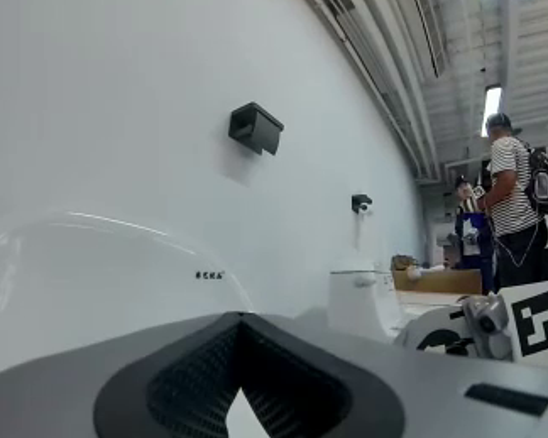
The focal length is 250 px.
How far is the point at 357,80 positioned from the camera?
6.959 feet

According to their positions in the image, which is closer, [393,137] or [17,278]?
[17,278]

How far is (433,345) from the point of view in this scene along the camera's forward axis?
238 millimetres

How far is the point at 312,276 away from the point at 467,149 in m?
4.497

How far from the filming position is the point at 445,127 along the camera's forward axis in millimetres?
3504

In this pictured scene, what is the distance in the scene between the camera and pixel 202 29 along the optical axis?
0.744 m

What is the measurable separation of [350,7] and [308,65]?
112.6cm

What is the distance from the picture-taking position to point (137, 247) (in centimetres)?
29.4

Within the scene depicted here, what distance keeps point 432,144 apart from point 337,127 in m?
2.775

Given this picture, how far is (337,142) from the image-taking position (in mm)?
1495

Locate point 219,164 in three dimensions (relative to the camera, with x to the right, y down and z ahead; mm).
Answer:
(-169, -167, 761)

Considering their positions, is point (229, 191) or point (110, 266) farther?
point (229, 191)

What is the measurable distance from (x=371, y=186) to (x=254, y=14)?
141.5 centimetres

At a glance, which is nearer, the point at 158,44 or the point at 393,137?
the point at 158,44

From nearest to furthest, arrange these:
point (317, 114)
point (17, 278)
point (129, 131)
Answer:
point (17, 278), point (129, 131), point (317, 114)

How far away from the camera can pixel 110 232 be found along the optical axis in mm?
268

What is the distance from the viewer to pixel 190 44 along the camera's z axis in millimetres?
701

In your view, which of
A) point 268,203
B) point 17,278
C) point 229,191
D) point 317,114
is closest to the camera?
point 17,278

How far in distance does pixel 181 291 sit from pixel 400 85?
9.916ft

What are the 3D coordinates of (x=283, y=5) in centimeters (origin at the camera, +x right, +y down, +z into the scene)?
(9.3, -129.2, 125.5)

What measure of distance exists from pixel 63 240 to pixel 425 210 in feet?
17.199

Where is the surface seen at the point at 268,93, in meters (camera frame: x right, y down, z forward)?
(-0.017, -0.532, 1.007)

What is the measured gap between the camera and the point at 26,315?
17.4 centimetres
